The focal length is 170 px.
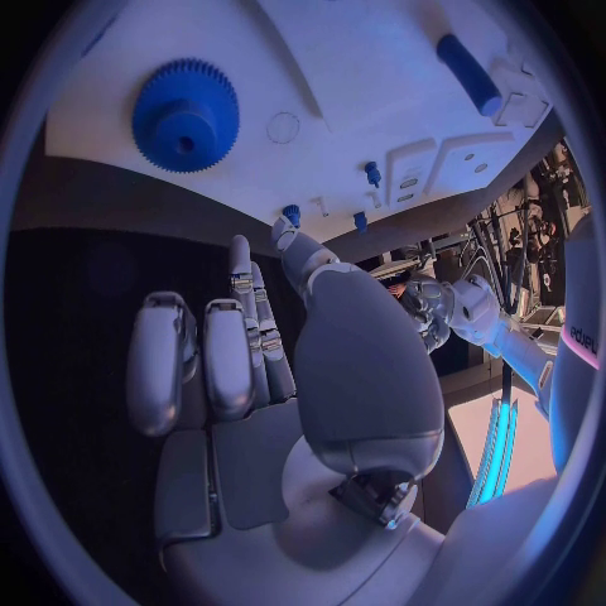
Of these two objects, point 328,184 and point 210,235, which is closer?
point 328,184

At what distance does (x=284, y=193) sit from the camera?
16.8 centimetres

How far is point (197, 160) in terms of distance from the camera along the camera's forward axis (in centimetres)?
7.7

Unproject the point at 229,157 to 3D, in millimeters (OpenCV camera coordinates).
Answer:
(-51, -87, 104)

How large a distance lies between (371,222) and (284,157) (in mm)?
244

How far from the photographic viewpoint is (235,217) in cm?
19.9

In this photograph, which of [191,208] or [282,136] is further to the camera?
[191,208]

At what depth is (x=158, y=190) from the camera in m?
0.105

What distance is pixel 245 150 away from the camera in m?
0.103

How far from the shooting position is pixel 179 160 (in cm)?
7.1

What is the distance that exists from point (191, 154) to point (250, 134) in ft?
0.141

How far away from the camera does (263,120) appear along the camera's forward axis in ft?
0.276

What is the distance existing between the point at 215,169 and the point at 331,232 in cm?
24.0

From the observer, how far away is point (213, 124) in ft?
0.200

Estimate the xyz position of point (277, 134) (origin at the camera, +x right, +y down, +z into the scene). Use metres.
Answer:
(-0.015, -0.094, 0.097)

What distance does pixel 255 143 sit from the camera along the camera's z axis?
0.100m

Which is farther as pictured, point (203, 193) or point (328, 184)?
point (328, 184)

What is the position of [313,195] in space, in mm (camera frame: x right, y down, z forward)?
(18, -99, 182)

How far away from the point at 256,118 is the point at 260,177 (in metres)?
0.055

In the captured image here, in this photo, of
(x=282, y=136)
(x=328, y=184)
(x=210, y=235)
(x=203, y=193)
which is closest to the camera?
(x=282, y=136)

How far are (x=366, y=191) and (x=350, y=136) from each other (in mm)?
95

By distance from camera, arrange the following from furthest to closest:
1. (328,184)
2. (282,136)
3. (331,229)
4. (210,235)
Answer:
(331,229)
(210,235)
(328,184)
(282,136)

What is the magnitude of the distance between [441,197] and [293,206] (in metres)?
0.269
